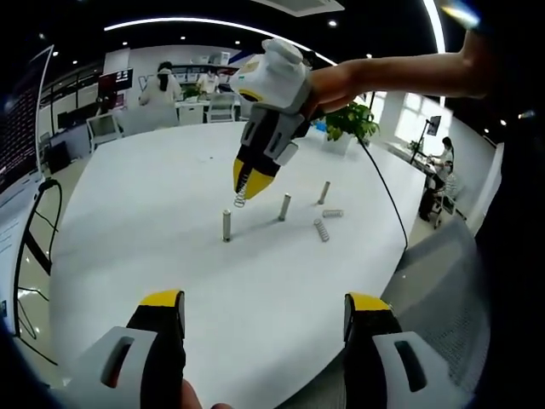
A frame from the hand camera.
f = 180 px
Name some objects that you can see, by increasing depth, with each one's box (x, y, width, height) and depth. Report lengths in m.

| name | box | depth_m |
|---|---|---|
| metal pin | [223, 210, 8, 32] | 0.257 |
| metal pin | [278, 193, 13, 29] | 0.349 |
| green potted plant | [324, 102, 56, 53] | 0.707 |
| office chair | [120, 105, 60, 32] | 0.915 |
| office chair | [239, 97, 14, 24] | 2.001 |
| office chair | [207, 93, 29, 30] | 2.601 |
| green potted plant | [183, 85, 17, 16] | 2.649 |

